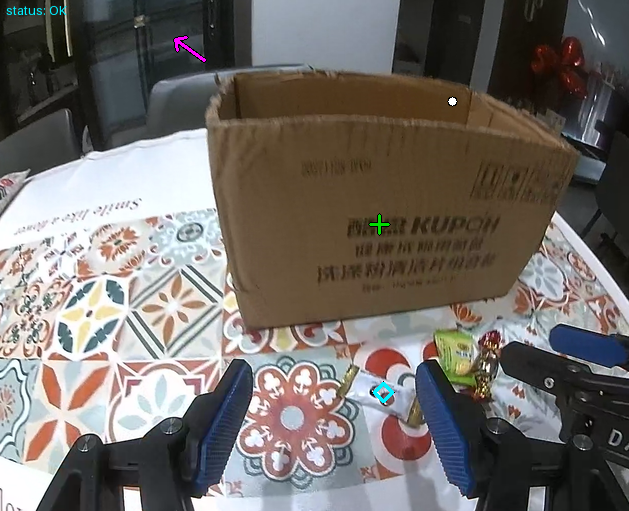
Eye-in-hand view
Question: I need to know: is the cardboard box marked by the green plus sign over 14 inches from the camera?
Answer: No.

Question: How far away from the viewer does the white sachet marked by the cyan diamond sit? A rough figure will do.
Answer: 7 inches.

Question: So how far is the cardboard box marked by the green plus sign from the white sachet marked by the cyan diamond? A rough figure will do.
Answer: 4 inches.

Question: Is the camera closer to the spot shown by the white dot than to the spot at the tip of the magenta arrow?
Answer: Yes.

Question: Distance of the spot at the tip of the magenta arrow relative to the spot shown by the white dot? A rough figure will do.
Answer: 53 inches.

